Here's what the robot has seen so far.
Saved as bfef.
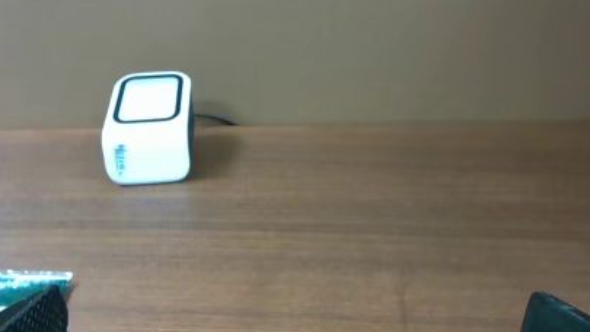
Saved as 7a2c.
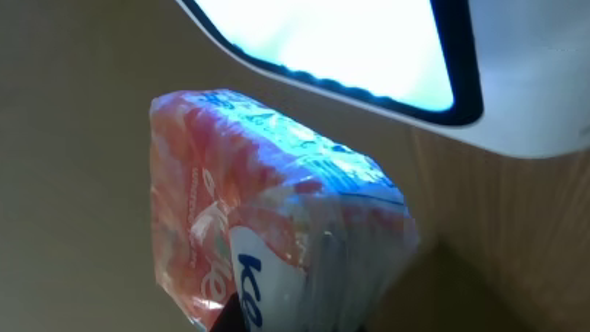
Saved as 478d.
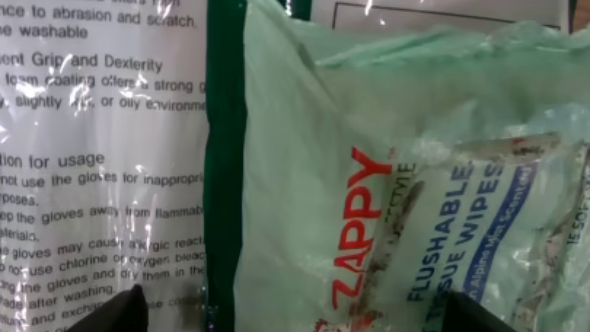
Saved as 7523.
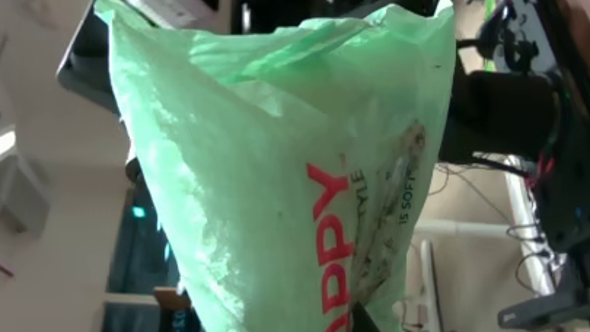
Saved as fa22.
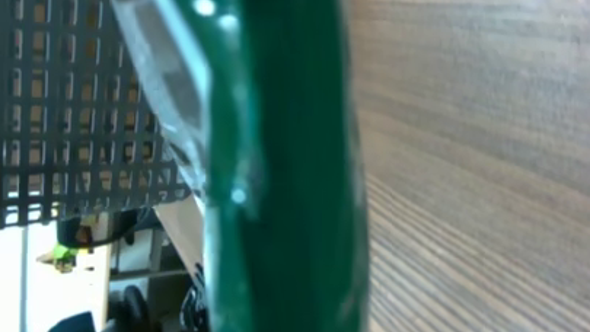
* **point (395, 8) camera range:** 32 centimetres
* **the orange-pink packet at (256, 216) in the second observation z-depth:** 8 centimetres
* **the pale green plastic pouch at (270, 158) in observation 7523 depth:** 7 centimetres
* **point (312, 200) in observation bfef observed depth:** 47 centimetres
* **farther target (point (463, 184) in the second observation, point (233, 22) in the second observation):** Point (463, 184) in the second observation
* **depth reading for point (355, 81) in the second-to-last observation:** 9 centimetres
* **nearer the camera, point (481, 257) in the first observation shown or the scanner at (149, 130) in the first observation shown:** Point (481, 257) in the first observation shown
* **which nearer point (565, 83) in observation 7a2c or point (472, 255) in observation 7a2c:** Point (565, 83) in observation 7a2c
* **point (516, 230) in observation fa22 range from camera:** 24 centimetres
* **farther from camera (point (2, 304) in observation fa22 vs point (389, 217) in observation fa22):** Point (2, 304) in observation fa22
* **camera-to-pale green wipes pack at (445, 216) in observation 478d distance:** 9 centimetres
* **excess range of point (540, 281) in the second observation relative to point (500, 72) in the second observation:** 39 centimetres
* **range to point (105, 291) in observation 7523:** 375 centimetres
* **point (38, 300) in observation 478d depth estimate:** 10 centimetres
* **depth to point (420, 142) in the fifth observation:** 30 centimetres
